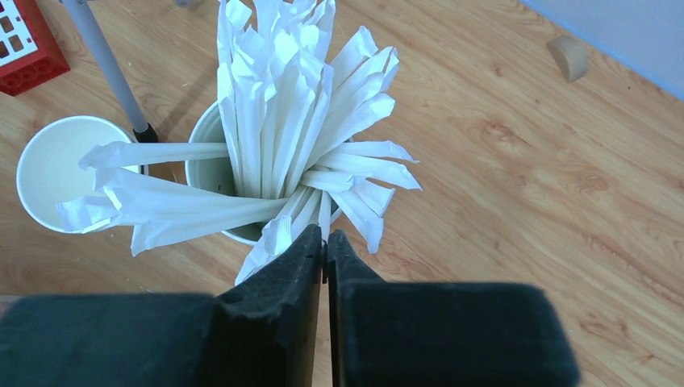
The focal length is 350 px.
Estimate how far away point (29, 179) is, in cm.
25.2
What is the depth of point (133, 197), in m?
0.15
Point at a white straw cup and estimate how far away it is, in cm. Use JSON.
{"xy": [53, 181], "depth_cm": 25.4}
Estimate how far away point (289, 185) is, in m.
0.20
